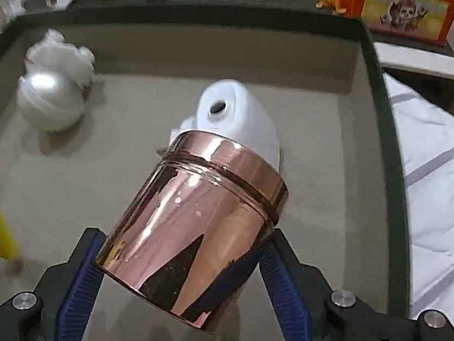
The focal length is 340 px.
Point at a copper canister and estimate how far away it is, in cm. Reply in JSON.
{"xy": [182, 246], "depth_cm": 8.6}
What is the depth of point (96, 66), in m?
0.264
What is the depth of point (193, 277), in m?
0.083
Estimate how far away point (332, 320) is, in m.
0.069
